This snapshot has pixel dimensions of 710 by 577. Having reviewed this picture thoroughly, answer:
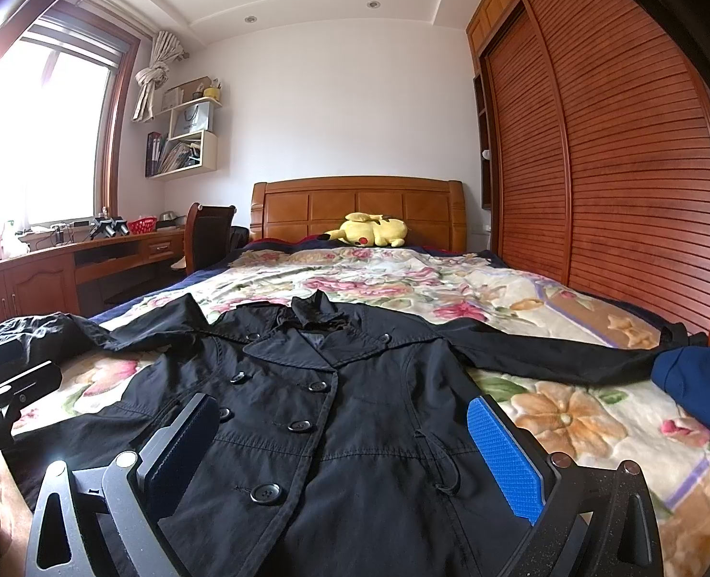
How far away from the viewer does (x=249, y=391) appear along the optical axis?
32.4 centimetres

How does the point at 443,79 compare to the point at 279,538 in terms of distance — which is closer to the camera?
the point at 279,538

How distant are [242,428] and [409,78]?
221.0 centimetres

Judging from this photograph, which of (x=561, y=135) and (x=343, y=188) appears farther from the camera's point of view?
(x=343, y=188)

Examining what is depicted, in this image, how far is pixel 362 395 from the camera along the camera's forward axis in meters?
0.325

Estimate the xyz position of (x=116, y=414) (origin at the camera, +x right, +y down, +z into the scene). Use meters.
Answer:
(-0.266, 0.134, 0.232)

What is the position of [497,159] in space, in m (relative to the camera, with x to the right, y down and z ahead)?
(0.775, -0.714, 1.397)

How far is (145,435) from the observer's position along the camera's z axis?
8.29 inches

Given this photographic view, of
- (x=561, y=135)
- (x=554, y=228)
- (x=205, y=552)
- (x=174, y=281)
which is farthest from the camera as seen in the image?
(x=174, y=281)

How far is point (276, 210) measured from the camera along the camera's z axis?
186.3 centimetres

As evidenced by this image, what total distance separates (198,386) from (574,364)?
0.503 metres

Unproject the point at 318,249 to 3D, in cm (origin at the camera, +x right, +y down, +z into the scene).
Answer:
(-19.4, -21.1, 158.7)

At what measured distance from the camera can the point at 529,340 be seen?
1.267 ft

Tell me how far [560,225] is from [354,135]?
4.615 feet

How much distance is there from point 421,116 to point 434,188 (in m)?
0.532

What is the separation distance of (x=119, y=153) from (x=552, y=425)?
2.344 m

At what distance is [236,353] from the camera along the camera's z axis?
41.2 centimetres

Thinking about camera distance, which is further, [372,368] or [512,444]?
[372,368]

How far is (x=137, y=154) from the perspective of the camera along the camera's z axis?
157.0 cm

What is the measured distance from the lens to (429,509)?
0.515 ft

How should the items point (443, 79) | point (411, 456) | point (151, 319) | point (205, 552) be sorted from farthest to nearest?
point (443, 79)
point (151, 319)
point (411, 456)
point (205, 552)

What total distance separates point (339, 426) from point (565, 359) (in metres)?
0.326

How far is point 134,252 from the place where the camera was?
4.280ft
